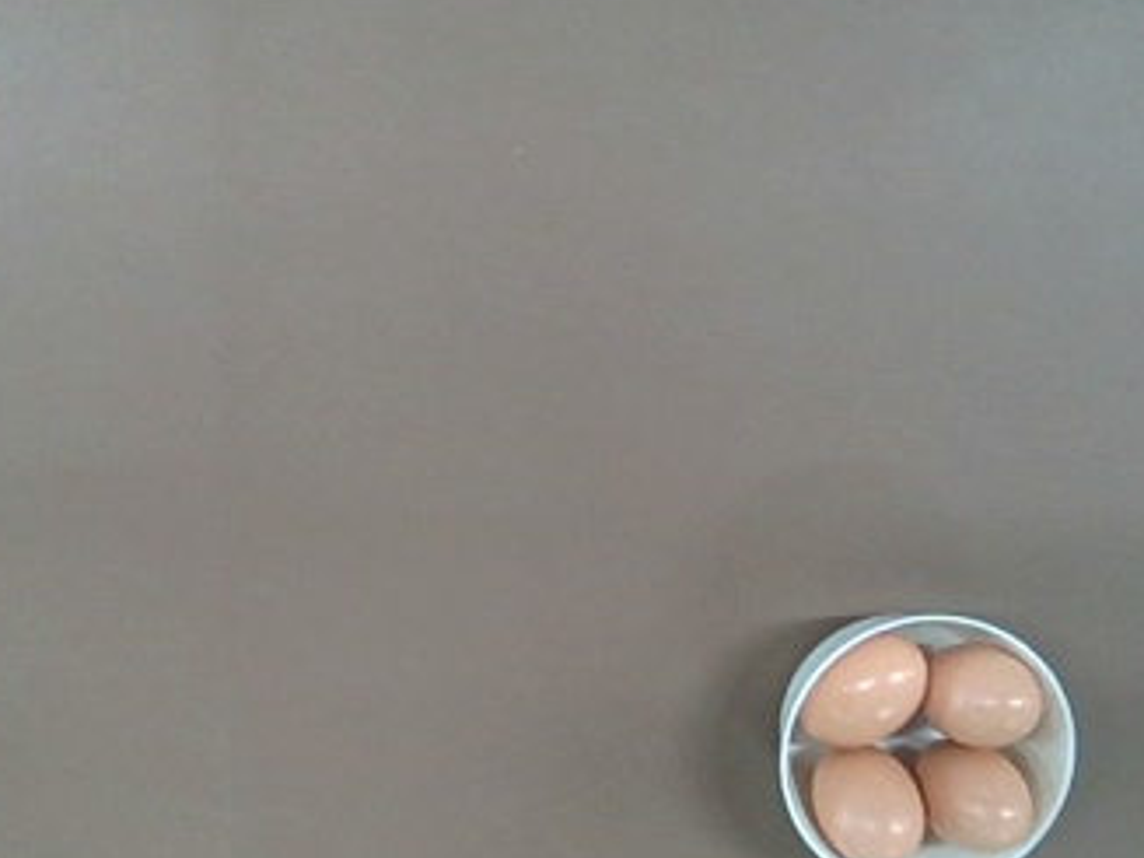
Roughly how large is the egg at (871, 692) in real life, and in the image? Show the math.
Physical size ≈ 5.2 cm
Opposite edges: (823, 740), (915, 649)
Size in the image = √((915 - 823)² + (740 - 649)²) = 129 px
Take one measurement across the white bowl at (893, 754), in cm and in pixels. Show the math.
Physical size ≈ 11.6 cm
Opposite edges: (781, 754), (1075, 754)
Size in the image = 1075 - 781 = 294 px
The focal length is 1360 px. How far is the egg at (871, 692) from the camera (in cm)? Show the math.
Depth = focal length · physical size / size in the image = 1360 · 5.2 / 129 = 54.8 cm
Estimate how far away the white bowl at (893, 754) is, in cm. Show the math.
Depth = focal length · physical size / size in the image = 1360 · 11.6 / 294 = 53.7 cm
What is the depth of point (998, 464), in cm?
56.9
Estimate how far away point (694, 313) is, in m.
0.56
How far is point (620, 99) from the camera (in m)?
0.55
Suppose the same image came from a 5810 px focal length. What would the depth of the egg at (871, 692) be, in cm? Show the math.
Depth = focal length · physical size / size in the image = 5810 · 5.2 / 129 = 234.2 cm
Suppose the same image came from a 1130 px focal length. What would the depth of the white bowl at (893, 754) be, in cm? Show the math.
Depth = focal length · physical size / size in the image = 1130 · 11.6 / 294 = 44.6 cm
